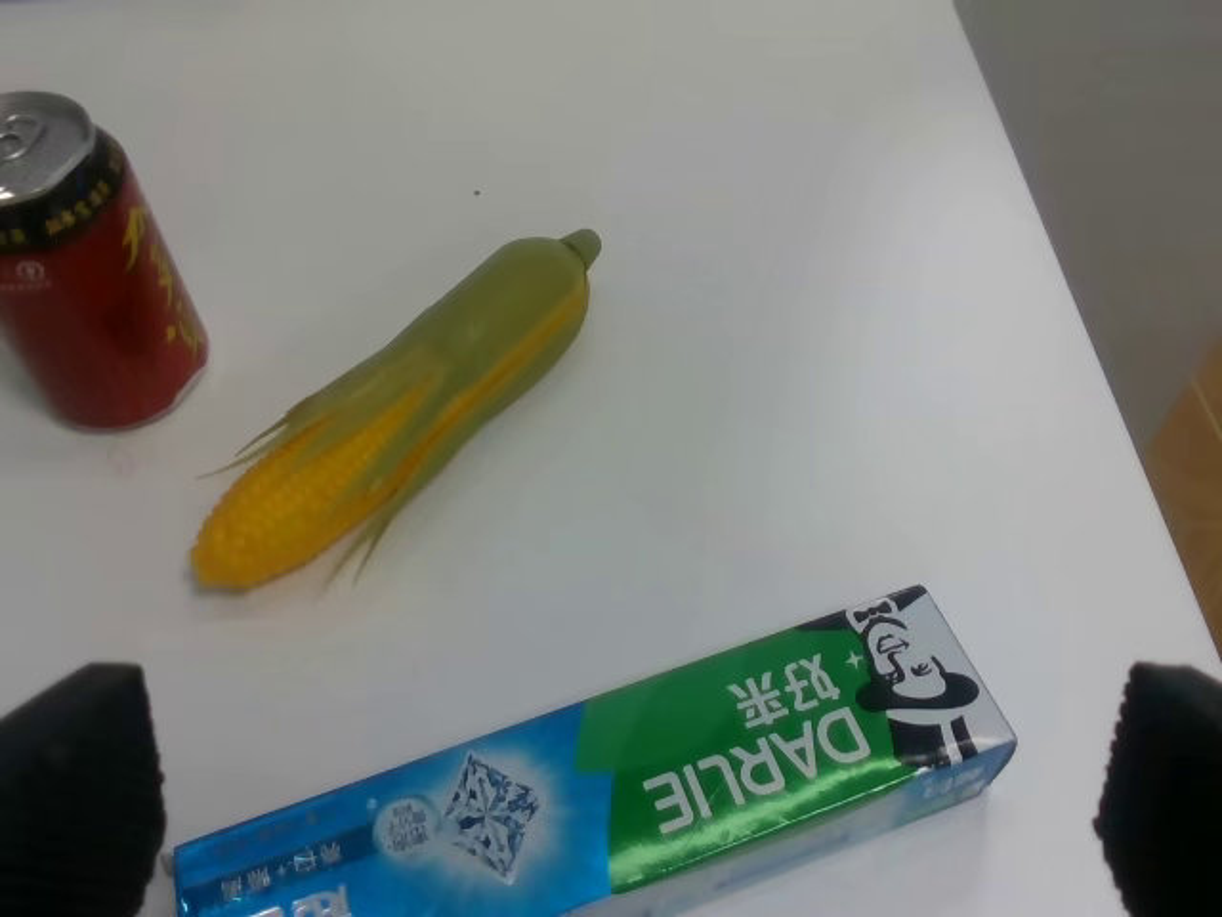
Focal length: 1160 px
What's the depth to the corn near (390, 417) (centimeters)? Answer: 41.9 centimetres or so.
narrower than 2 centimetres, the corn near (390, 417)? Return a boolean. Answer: false
